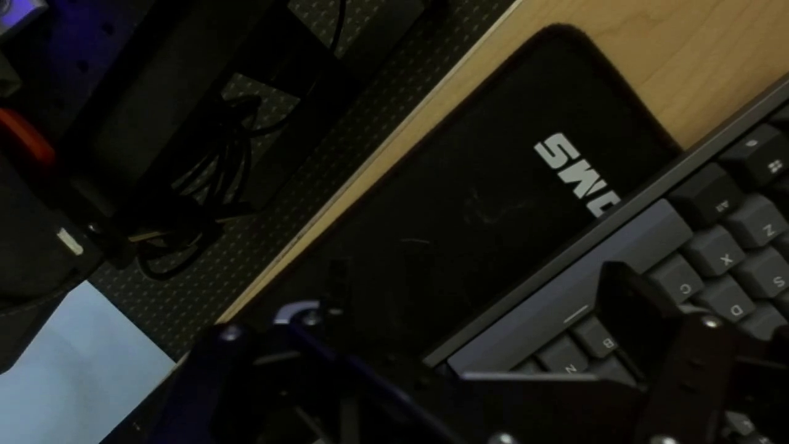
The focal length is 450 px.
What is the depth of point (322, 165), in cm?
102.1
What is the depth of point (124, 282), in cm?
110.5
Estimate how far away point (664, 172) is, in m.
0.198
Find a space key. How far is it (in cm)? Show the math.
Position in the image: (558, 295)
Edge pixels: (555, 278), (584, 315)
Span in pixels = sqrt((584 - 555)^2 + (315 - 278)^2) = 47 px
Real span ≈ 2.0 cm
Distance from the camera = focal length * real span / span in pixels = 450 * 2.0 / 47 = 19.1 cm
